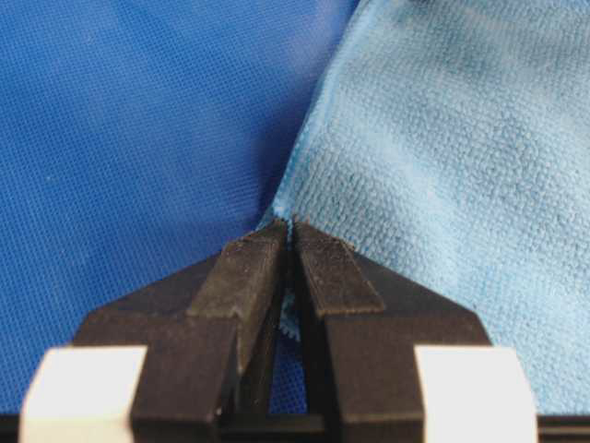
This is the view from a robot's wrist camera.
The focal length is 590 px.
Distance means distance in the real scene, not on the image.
The distance separating the spot at [235, 71] and the spot at [132, 161] is roughly 1.6 inches.
From the lens, the spot at [132, 161] is about 6.6 inches away.
The spot at [235, 71] has a depth from the camera of 7.0 inches.
The scene depth at the spot at [525, 197] is 6.6 inches.
The spot at [287, 130] appears at a camera distance of 6.6 inches.
Along the camera's viewing axis, the spot at [535, 310] is 6.3 inches out.
Relative to the camera, the spot at [232, 85] sits at a depth of 6.9 inches.
